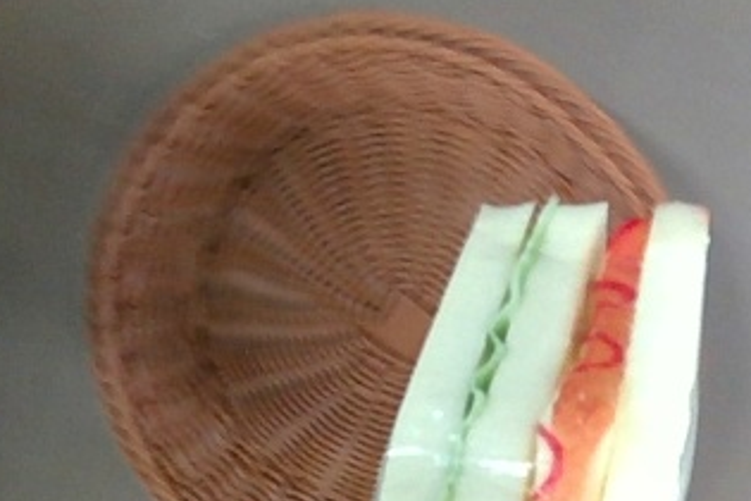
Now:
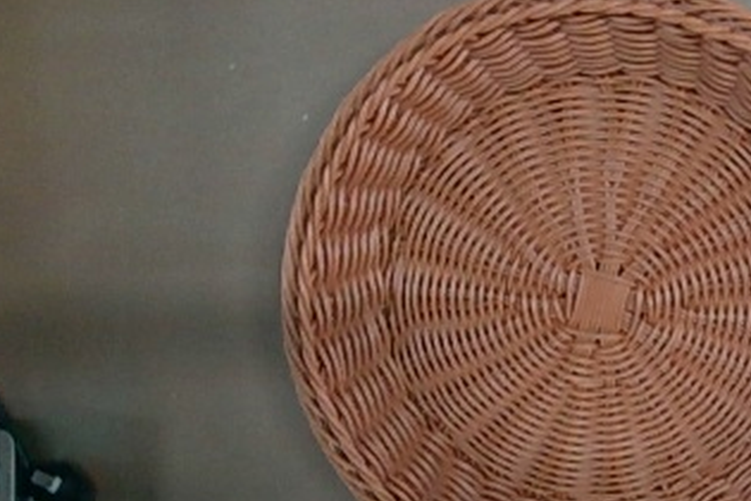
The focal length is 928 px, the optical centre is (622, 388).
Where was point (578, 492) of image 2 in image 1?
[321, 485]
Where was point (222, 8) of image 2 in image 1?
out of view
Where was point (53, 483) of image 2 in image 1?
out of view
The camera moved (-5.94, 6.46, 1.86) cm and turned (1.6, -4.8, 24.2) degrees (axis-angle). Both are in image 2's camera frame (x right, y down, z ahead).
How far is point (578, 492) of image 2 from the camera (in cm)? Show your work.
In image 1: (321, 485)
Lens distortion: small
Without the rotation = (321, 485) rotated by (-1.6, 4.8, -24.2) degrees = (471, 605)
Shift in y = 605 − 492 = 113 px
Pixels from centre = 605 − 388 = 217 px
Depth = (focal length × move down − pixels from centre × move ahead) / shift = (928 × 6.46 − 217 × 1.86) / 113 = (5994.88 − 403.62) / 113 = 5591.26 / 113 = 49.5 cm
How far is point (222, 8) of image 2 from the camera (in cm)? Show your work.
In image 1: out of view, so can't triangulate
Depth by eye ≈ 44.9 cm
